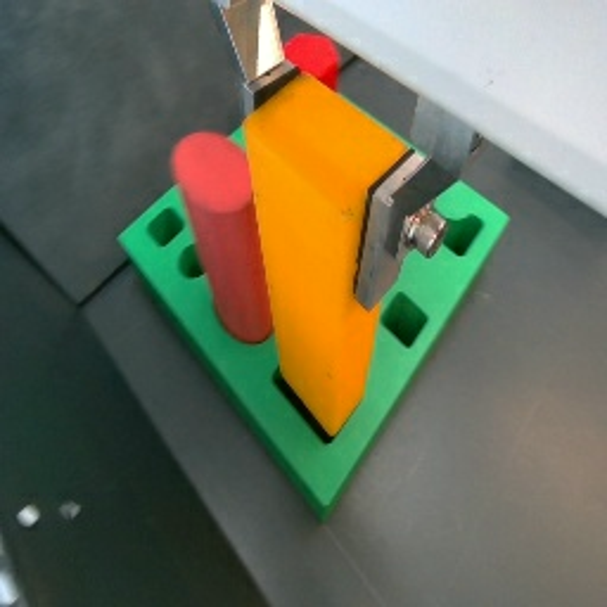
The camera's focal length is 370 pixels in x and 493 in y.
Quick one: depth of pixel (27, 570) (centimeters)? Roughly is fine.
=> Approximately 13 centimeters.
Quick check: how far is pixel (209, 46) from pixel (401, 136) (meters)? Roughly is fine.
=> Approximately 0.22 meters.
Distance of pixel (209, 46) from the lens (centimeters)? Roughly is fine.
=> Approximately 38 centimeters.
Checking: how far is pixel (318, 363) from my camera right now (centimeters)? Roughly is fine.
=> Approximately 18 centimeters.
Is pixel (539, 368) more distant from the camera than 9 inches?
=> Yes.
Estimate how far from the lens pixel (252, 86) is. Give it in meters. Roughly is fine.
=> Approximately 0.13 meters.
